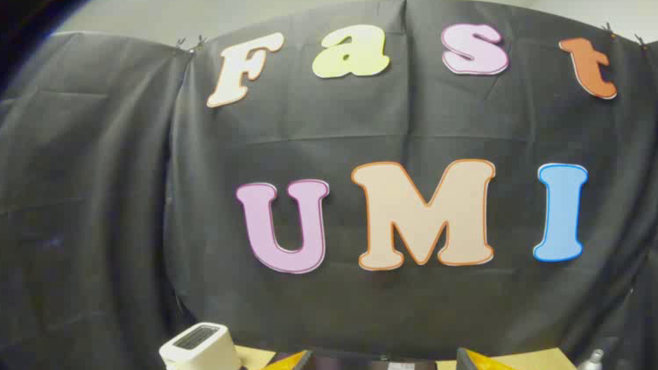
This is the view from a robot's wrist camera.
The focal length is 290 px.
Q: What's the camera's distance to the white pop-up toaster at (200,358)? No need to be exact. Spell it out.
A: Five hundred thirty-seven millimetres.
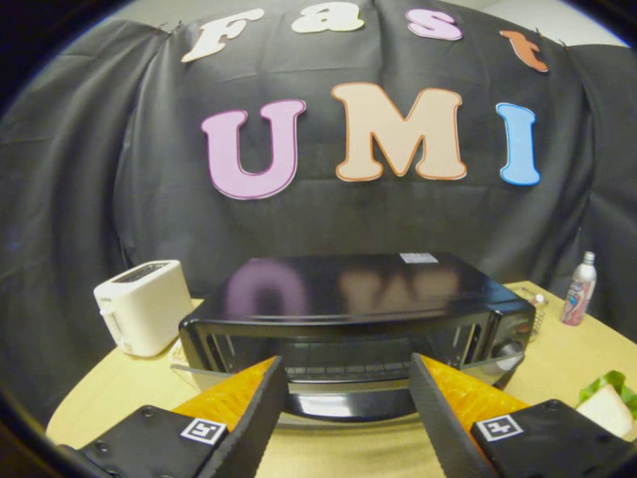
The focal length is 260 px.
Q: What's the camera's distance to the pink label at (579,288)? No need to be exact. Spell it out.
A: Three hundred thirty-nine millimetres.
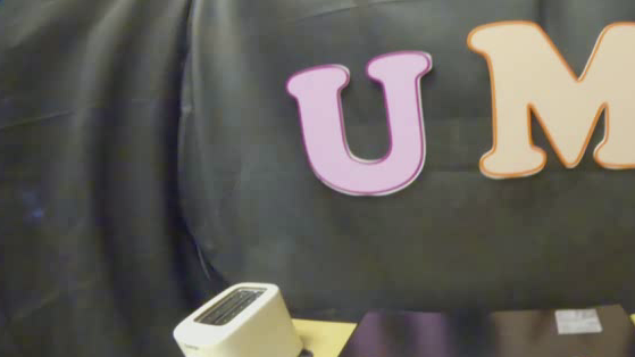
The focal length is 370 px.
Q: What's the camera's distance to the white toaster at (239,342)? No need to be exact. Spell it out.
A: Five hundred forty-one millimetres.
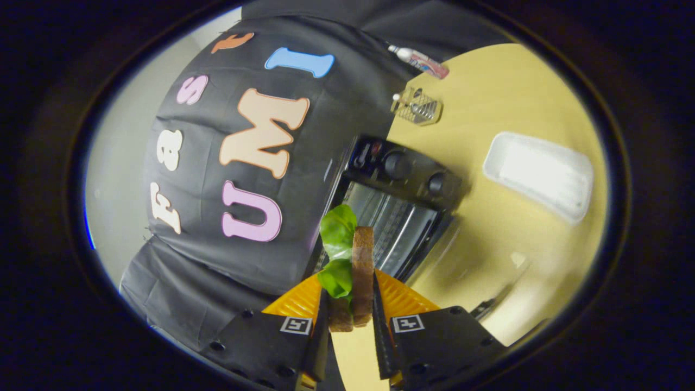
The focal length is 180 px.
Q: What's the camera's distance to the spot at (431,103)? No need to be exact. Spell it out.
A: Three hundred twenty-two millimetres.
